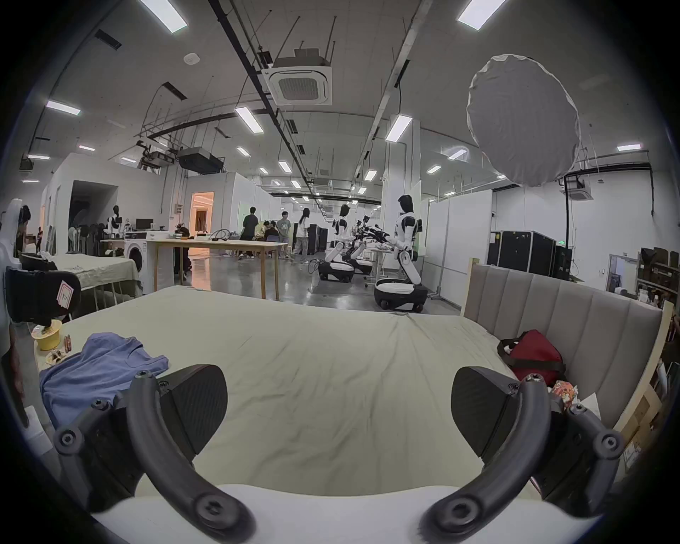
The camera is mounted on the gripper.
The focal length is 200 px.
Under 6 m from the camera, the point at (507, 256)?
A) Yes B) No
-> A
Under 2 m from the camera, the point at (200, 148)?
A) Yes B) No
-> B
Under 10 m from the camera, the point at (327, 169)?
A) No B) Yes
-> B
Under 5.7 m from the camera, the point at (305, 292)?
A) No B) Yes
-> B
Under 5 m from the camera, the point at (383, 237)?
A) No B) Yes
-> B
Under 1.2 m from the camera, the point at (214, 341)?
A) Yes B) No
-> A
